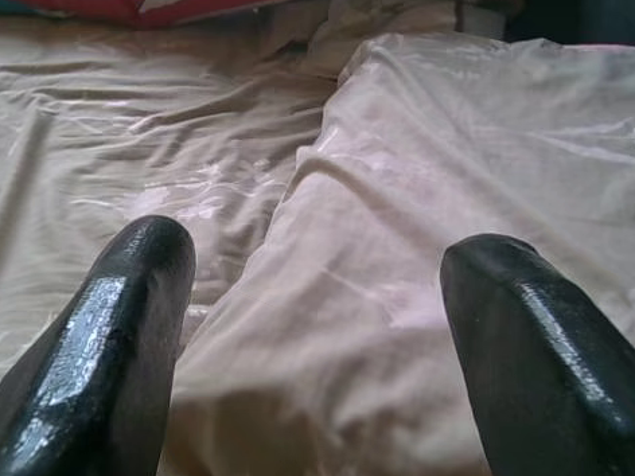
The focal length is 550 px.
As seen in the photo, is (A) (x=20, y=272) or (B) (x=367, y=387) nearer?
(B) (x=367, y=387)

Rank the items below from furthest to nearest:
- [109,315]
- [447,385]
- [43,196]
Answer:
1. [43,196]
2. [447,385]
3. [109,315]

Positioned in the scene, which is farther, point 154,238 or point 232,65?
point 232,65

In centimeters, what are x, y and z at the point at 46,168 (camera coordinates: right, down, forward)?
(-31.2, -7.9, 59.9)

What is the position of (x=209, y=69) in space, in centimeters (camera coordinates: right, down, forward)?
(-15.9, -24.6, 77.6)

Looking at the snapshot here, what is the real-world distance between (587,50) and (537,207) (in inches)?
11.76

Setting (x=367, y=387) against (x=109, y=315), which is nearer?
(x=109, y=315)

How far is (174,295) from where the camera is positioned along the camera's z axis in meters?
0.09

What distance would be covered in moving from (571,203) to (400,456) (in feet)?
0.82

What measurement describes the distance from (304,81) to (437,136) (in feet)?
1.03

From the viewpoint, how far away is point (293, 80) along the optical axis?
0.77 m

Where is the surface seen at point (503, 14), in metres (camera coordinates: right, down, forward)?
(0.290, -0.350, 0.856)

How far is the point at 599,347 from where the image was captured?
0.07m

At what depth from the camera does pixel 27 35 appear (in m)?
0.81

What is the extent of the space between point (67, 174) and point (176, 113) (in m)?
0.17

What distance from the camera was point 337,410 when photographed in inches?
12.11

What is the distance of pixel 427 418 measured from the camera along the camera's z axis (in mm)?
304

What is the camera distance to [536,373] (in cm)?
7.3

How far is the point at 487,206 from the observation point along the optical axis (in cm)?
43.2

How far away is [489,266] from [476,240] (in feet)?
0.05

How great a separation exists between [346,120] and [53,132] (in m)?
0.37

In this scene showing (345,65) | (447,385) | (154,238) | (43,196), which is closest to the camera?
(154,238)

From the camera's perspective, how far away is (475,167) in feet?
1.54
